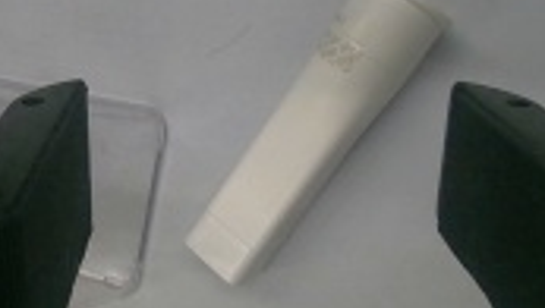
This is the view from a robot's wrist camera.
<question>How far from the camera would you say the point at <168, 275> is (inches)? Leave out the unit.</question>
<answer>8.3</answer>
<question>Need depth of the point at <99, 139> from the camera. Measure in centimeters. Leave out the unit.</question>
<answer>21.8</answer>
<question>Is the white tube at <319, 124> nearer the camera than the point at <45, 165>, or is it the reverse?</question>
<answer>point at <45, 165></answer>
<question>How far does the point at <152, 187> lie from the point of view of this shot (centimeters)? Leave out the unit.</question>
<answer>21.2</answer>
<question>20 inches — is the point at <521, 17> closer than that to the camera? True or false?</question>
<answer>True</answer>
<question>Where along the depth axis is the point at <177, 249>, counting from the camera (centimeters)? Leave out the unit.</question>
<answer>20.9</answer>
